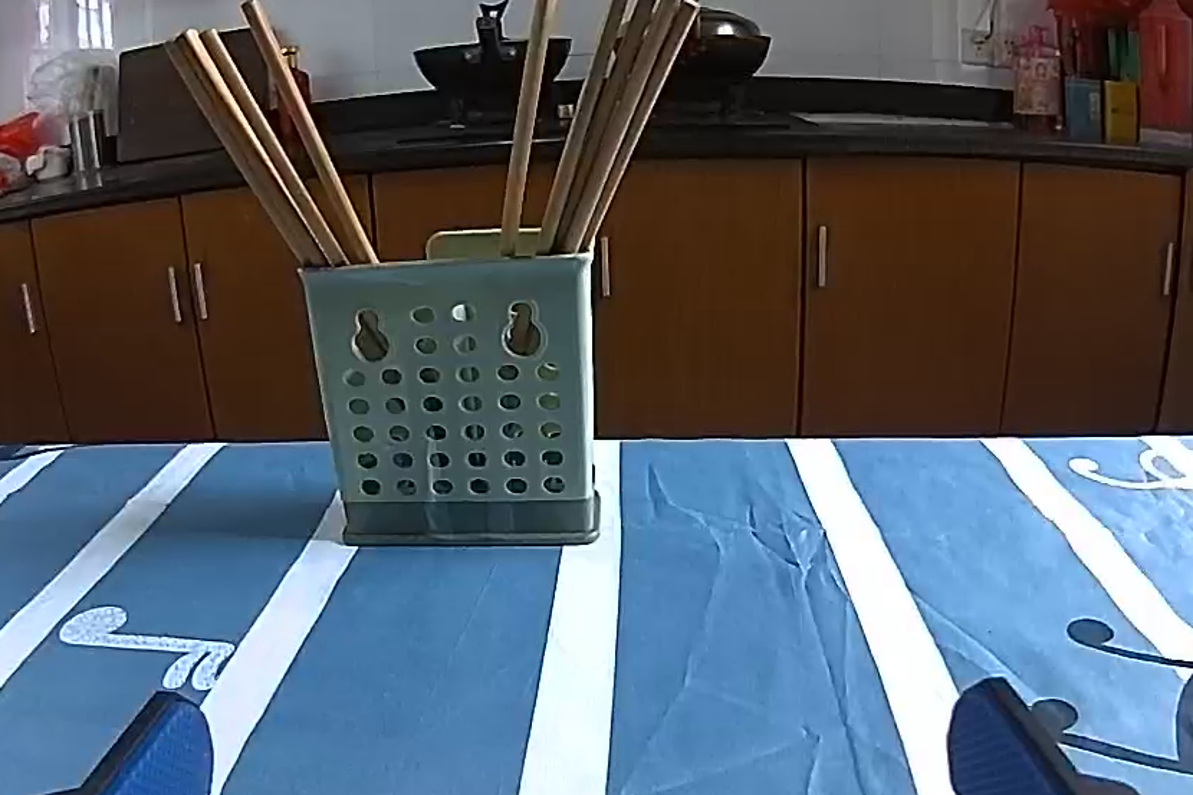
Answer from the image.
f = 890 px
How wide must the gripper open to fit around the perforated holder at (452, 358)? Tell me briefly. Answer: About 12.8 cm, judging by the image.
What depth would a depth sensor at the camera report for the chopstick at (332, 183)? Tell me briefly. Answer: Its depth is about 35.1 cm.
